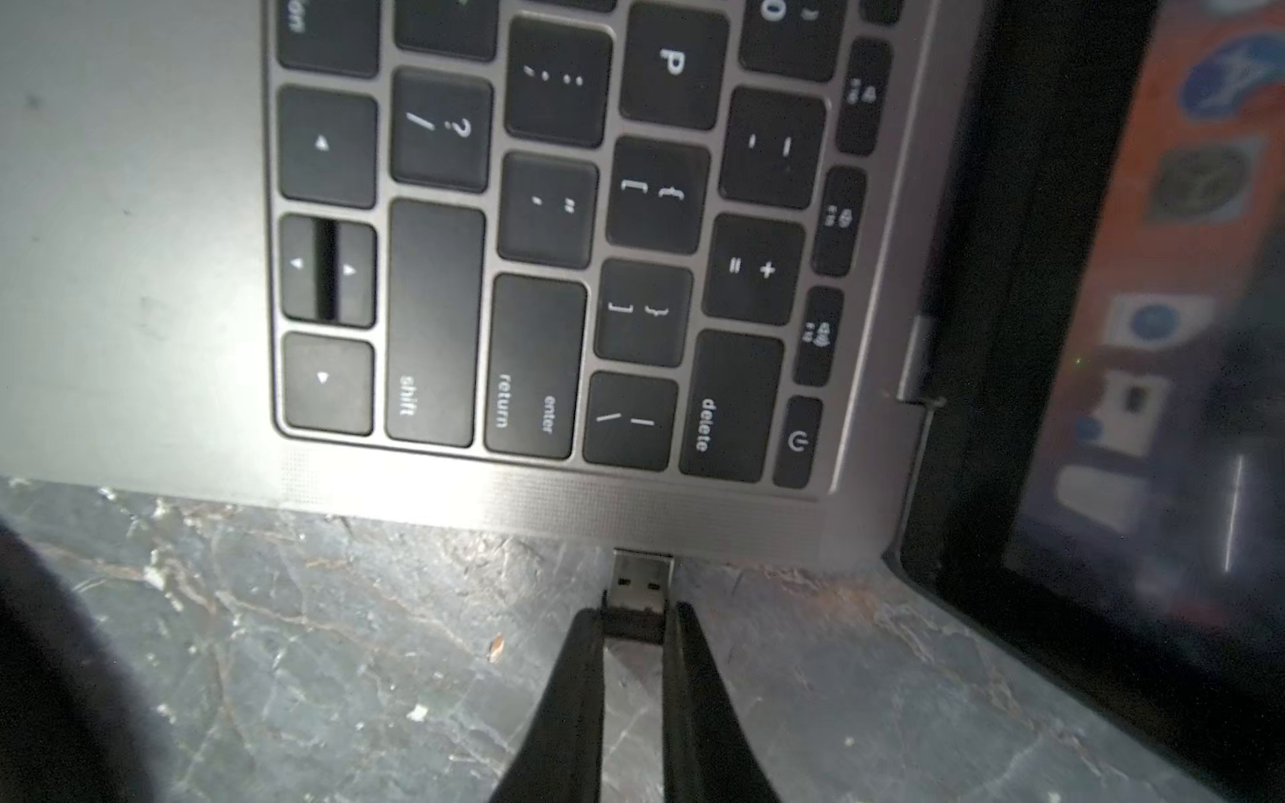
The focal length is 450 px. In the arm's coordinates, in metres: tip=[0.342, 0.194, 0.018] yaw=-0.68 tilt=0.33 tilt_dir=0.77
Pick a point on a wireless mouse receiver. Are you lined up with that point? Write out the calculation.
Wireless mouse receiver: at (642, 582)
Spot straight below the gripper: (634, 642)
Gap right in the image: about 0.001 m
Gap up in the image: about 0.011 m
Image right, in the arm's axes = (cos(yaw), sin(yaw)) = (cos(-0.68), sin(-0.68)) = (0.778, -0.629)
Image up, in the arm's axes = (-sin(yaw), cos(yaw)) = (0.629, 0.778)
Move = gap right * image right + gap up * image up = 0.001 * (0.778, -0.629) + 0.011 * (0.629, 0.778) = (0.008, 0.008) m
Target = tip + move = (0.342, 0.194) + (0.008, 0.008) = (0.350, 0.202) m
Distance to move = sqrt(0.008^2 + 0.008^2) = 0.011 m
Lined up (within 0.02 m)? 0.011 < 0.02, so yes
